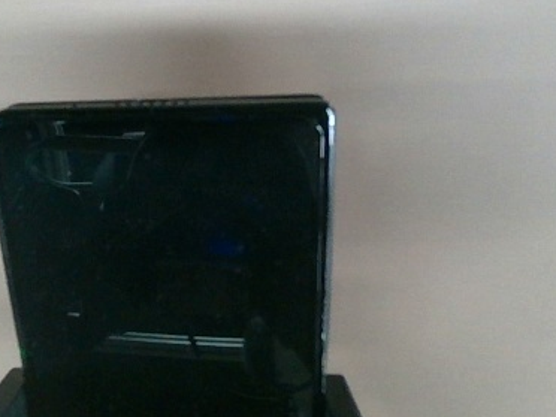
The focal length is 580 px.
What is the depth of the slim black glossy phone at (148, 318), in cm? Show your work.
True size ~ 6.7 cm
Endpoints: (16, 320), (327, 316)
Size in pixels = sqrt((327 - 16)**2 + (320 - 316)**2) = 311 px
Depth = focal length * true size / size in pixels = 580 * 6.7 / 311 = 12.5 cm
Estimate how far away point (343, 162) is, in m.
0.20
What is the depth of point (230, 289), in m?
0.12
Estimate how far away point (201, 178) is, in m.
0.11
